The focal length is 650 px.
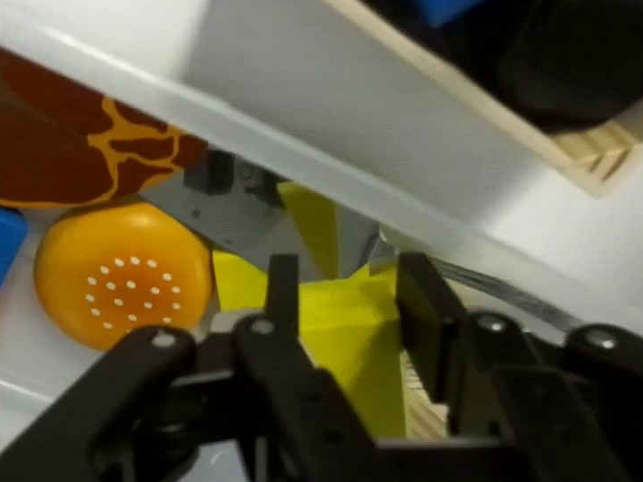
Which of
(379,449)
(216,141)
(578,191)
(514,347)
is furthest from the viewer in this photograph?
(578,191)

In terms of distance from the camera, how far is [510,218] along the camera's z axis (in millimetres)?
272

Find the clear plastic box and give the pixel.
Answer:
[213,117]

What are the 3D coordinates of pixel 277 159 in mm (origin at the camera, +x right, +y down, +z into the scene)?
(-17, -30, 238)

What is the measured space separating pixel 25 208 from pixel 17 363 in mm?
98

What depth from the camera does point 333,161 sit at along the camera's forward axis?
25.1 centimetres

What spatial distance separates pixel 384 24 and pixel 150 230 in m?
0.111

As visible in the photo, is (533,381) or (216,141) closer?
(533,381)

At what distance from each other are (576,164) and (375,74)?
0.074 m

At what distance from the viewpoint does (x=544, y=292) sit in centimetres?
29.4

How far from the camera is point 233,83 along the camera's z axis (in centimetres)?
23.3

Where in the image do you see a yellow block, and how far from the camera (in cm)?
(357, 338), 16.6 cm

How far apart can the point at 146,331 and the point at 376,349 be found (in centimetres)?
6.7

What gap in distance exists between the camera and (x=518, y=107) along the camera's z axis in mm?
207

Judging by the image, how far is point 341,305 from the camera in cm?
17.3

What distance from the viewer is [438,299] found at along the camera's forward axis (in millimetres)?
147

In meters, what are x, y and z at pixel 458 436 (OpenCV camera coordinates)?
(0.026, 0.038, 0.132)

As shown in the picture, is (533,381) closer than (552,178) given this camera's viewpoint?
Yes

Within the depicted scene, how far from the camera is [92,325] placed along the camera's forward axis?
24.9 centimetres
